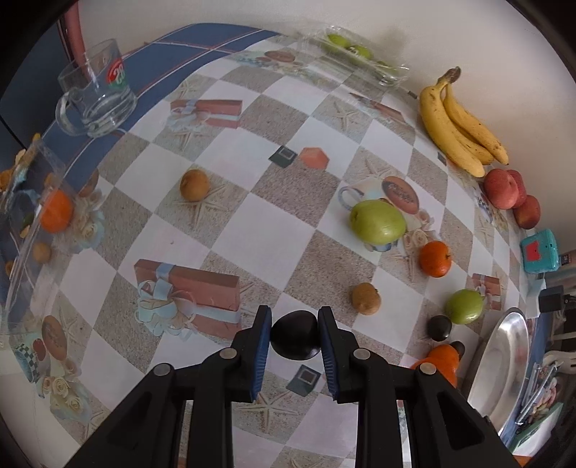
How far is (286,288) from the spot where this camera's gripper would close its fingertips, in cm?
4.4

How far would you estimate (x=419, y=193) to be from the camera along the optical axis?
0.740ft

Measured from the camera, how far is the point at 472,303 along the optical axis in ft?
0.550

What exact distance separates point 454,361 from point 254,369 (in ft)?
0.654

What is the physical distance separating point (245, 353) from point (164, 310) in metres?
0.107

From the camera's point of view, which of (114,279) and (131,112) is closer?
(114,279)

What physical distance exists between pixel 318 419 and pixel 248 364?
131 millimetres

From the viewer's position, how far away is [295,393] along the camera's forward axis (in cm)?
15.2

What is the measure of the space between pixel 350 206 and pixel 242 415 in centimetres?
21.1

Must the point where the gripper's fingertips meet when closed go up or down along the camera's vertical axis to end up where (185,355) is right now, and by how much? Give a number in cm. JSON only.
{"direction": "down", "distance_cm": 4.5}

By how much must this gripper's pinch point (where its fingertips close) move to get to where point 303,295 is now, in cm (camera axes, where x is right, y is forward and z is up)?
(1.0, 4.4, 0.1)

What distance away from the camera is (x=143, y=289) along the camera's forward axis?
5.89 inches

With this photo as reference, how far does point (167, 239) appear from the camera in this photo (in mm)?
164

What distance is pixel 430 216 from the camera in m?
0.221

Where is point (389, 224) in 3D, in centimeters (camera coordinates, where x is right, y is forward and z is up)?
(8.1, 16.9, 2.4)

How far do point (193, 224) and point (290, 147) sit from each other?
4.79 inches

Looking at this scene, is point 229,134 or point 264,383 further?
point 229,134

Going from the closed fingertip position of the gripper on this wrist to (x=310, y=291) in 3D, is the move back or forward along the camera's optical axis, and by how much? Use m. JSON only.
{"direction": "forward", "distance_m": 0.046}

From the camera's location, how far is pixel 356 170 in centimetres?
21.6

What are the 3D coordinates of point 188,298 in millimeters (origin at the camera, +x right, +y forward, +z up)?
(-80, 156, -35)

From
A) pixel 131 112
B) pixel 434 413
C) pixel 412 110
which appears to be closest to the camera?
pixel 434 413

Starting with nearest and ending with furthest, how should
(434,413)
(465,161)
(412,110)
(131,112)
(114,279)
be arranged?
(434,413)
(114,279)
(131,112)
(465,161)
(412,110)

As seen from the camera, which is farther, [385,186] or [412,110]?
[412,110]

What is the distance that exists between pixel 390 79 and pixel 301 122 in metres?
0.165

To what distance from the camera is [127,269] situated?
150mm

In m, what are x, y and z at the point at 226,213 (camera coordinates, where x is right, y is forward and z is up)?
(-0.055, 0.179, 0.034)

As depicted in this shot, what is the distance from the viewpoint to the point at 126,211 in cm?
16.1
